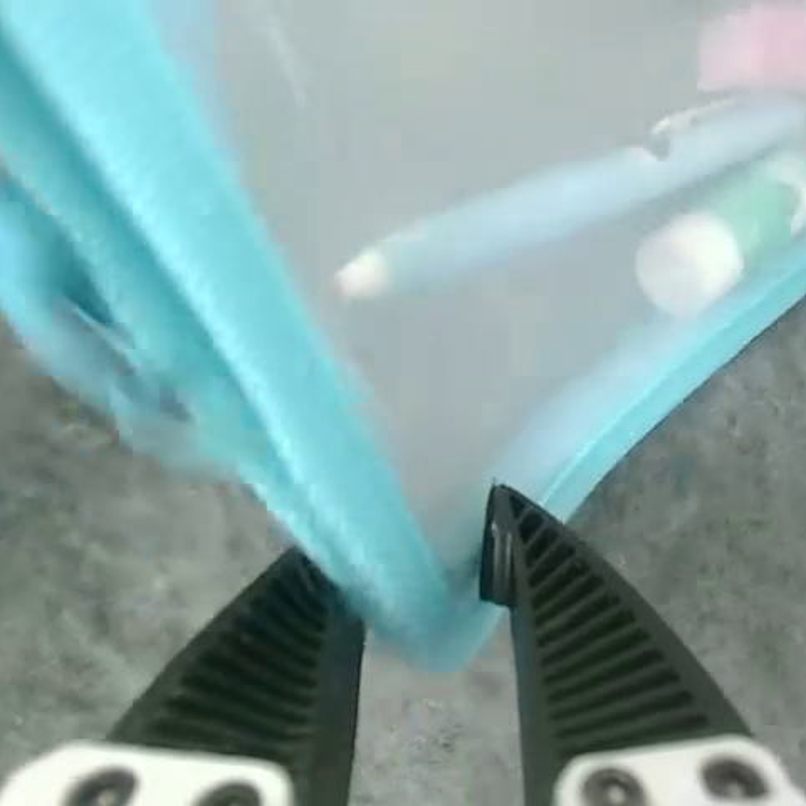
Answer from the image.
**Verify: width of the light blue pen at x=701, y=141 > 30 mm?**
No

